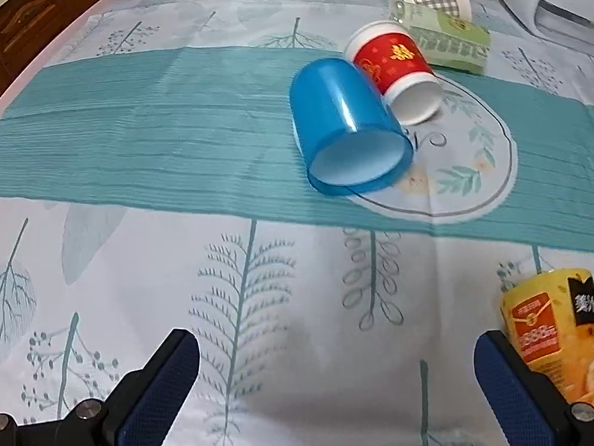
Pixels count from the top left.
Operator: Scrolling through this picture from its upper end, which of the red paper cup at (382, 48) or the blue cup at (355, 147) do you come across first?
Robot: the red paper cup
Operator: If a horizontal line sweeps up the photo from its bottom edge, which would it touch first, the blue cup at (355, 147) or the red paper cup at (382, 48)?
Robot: the blue cup
